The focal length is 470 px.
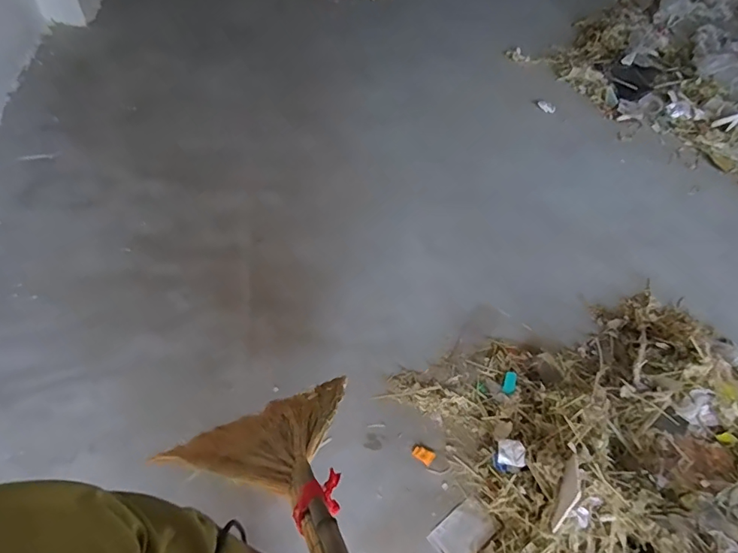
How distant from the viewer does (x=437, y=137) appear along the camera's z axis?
2.472 meters

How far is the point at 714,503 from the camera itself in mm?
1200

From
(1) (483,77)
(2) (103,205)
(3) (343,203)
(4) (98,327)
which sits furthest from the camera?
(1) (483,77)

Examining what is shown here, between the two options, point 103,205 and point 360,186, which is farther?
point 360,186

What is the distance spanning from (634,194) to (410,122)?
112.2 cm

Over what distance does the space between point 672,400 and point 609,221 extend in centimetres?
101.7

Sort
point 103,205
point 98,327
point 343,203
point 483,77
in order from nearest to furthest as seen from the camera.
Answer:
point 98,327 < point 103,205 < point 343,203 < point 483,77

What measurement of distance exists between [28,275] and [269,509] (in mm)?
1104

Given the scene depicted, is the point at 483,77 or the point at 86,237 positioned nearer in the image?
the point at 86,237

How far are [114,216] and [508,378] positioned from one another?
147.1 centimetres

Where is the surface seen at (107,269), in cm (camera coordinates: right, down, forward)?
(-90.1, -2.5, 162.8)

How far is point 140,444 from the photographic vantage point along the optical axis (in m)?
1.245

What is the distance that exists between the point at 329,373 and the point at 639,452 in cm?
89.8

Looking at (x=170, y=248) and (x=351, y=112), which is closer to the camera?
(x=170, y=248)

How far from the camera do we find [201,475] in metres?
0.920

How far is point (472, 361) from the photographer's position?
150.3cm

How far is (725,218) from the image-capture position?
204.8 cm

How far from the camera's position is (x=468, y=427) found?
137.2 cm

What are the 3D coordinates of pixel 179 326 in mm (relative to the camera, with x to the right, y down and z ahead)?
(-648, 171, 1612)

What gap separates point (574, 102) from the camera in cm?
234.5

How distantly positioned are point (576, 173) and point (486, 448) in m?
1.501

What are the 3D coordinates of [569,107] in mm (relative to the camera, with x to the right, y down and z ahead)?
(990, -834, 2335)

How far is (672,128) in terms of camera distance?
87.33 inches
